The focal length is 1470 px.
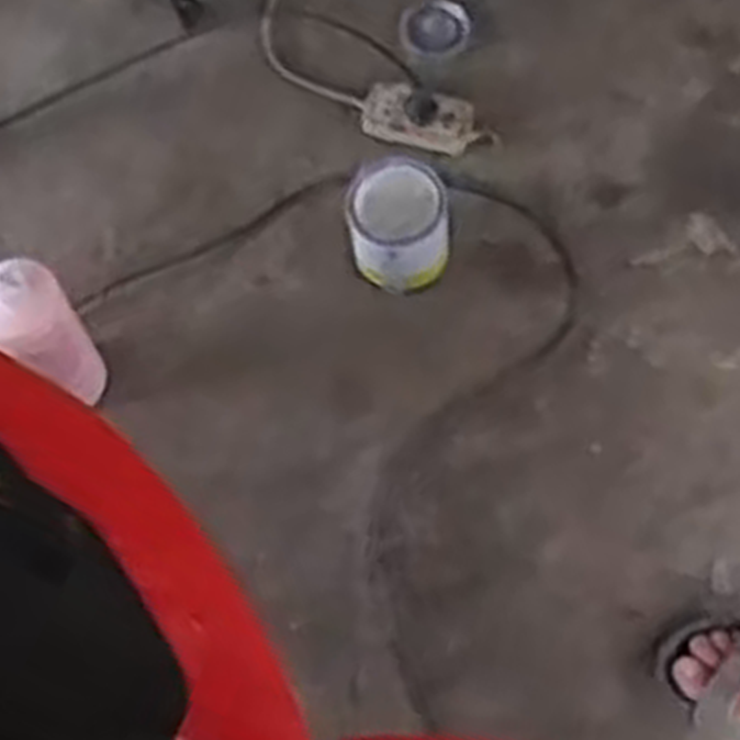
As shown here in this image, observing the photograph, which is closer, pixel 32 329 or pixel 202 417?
pixel 32 329

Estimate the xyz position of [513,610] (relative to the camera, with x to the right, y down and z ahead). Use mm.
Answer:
(136, 225, 1418)

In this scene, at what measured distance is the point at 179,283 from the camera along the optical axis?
1.531m

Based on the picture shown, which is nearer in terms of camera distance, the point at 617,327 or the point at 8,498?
the point at 8,498

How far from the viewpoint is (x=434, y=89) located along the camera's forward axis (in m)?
1.560

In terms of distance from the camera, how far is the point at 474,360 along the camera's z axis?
1.504 m

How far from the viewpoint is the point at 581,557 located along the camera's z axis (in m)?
1.429

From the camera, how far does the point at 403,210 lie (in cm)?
143.0

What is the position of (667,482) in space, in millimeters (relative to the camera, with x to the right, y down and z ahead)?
(290, 108, 1448)

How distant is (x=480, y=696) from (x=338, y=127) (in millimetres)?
614

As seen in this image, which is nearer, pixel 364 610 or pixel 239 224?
pixel 364 610

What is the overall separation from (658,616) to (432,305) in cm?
37.5

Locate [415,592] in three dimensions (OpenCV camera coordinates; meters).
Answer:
(0.044, 0.209, 1.429)

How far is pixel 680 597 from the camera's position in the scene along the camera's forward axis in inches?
55.18

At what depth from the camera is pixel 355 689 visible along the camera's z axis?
4.552 ft

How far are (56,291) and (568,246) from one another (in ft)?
1.746

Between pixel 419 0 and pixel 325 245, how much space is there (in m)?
0.359

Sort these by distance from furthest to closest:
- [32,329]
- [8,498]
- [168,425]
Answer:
[168,425] > [32,329] > [8,498]

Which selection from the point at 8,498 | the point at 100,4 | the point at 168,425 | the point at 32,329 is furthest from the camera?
the point at 100,4

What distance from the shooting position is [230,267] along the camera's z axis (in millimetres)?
1524

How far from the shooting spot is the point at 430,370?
1.504 m

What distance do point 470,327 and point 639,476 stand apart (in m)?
0.225
